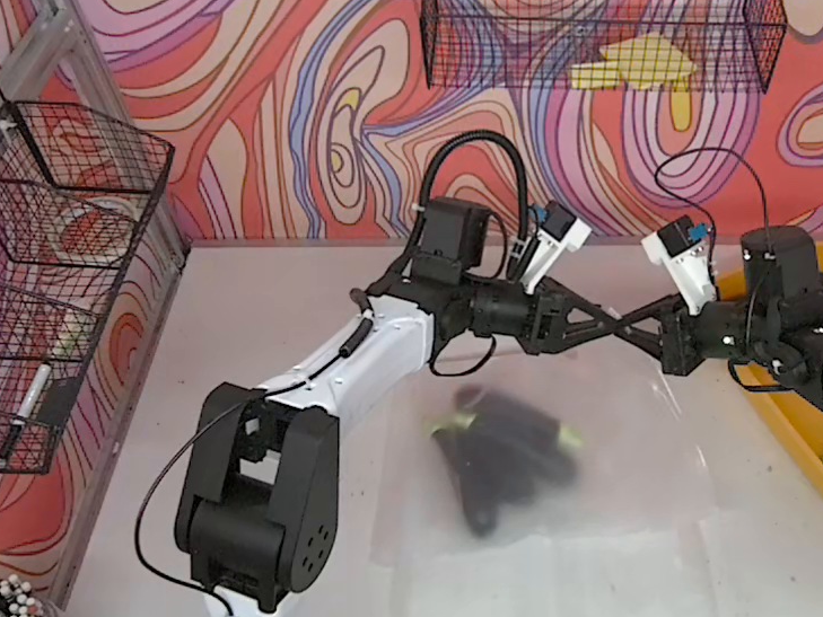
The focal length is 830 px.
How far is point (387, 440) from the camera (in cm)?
101.6
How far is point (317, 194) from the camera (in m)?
1.198
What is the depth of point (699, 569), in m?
0.912
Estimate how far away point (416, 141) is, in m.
1.135
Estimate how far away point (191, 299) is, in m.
1.213
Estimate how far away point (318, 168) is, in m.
1.164
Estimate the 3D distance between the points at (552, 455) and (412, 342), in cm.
33.9
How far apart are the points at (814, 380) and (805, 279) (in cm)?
9.7
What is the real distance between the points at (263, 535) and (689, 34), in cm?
78.9
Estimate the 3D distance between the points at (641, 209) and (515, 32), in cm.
33.6
